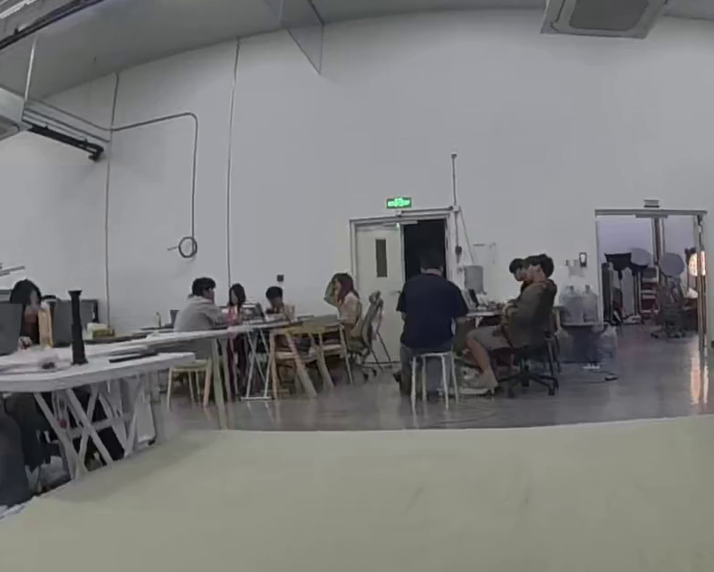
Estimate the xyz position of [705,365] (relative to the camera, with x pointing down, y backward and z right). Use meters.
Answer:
(0.872, -4.867, 3.917)

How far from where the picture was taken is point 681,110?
6.404m

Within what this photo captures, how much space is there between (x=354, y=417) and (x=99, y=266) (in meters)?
6.527

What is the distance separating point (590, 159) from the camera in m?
6.742

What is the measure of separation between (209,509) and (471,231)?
657.8 centimetres

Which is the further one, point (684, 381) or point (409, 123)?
point (409, 123)

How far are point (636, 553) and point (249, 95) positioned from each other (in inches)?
331.17

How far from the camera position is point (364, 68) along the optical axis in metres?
7.538

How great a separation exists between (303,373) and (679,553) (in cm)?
460.6

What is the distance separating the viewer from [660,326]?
22.006 ft

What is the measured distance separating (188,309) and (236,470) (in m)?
4.366

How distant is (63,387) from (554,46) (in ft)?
25.454

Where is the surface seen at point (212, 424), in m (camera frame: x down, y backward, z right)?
(1.082, -4.105, -1.224)

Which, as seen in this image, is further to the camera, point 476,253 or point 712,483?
point 476,253

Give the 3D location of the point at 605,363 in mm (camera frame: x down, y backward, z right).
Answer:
(926, -5636, 2963)

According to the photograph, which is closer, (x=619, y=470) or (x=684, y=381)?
(x=619, y=470)

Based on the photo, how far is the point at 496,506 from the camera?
0.803 metres

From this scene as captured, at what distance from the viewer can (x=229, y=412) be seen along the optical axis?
15.104 ft

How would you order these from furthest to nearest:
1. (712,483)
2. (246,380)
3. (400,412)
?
(246,380), (400,412), (712,483)

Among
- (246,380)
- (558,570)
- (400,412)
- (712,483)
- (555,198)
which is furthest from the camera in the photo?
(555,198)

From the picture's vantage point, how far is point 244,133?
312.80 inches

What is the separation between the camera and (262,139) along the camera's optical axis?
787.0 cm

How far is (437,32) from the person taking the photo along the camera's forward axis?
23.939 feet
